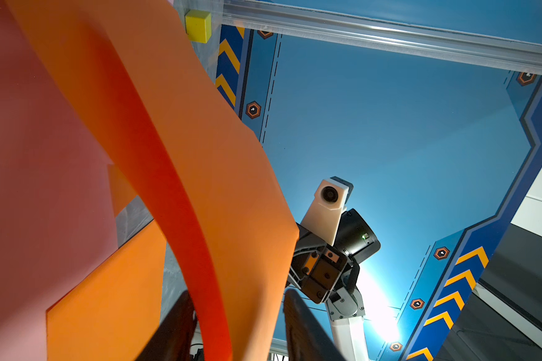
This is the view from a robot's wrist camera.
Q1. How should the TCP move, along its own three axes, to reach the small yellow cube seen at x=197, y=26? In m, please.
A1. 0.062 m to the left, 0.141 m up and 0.298 m forward

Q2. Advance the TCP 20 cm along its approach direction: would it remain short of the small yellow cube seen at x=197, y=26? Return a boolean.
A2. True

